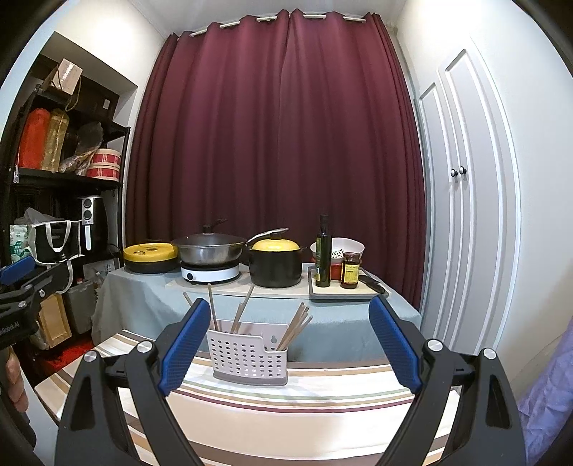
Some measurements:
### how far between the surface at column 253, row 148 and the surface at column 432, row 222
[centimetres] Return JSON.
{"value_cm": 106.7}

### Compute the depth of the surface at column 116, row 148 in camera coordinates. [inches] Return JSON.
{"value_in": 37.4}

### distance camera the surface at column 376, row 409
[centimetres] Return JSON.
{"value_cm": 33.9}

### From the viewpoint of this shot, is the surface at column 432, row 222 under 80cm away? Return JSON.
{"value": false}

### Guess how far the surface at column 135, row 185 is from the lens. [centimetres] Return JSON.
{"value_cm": 110.1}

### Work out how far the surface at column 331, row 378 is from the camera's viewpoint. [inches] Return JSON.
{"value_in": 18.4}

